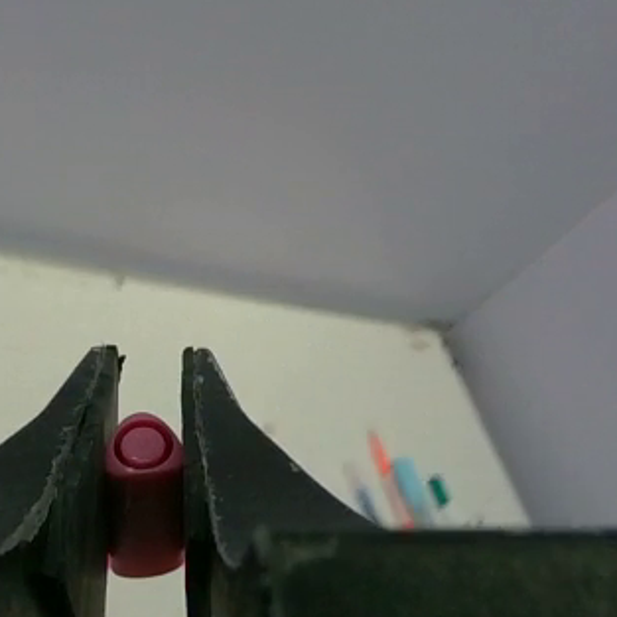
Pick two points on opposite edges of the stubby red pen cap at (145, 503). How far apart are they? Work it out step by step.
Real size ≈ 2.6 cm
Edges: (145, 414), (145, 576)
Apparent size = 576 - 414 = 162 px
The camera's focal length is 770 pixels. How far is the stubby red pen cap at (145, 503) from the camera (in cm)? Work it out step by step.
Distance = focal length * real size / apparent size = 770 * 2.6 / 162 = 12.4 cm
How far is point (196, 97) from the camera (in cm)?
61.9
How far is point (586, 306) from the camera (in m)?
0.86
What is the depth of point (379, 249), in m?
0.83
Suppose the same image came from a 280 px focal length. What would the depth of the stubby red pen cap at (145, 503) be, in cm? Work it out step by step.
Distance = focal length * real size / apparent size = 280 * 2.6 / 162 = 4.5 cm
